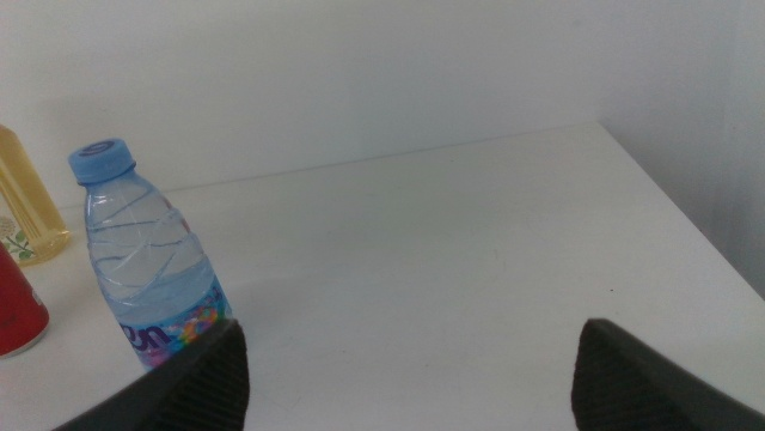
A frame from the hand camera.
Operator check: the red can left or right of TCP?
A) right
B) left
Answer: B
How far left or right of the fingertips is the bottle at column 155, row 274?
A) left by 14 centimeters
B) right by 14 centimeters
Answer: A
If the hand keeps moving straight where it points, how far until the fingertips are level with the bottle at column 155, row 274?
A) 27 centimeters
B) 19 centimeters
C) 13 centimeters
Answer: B
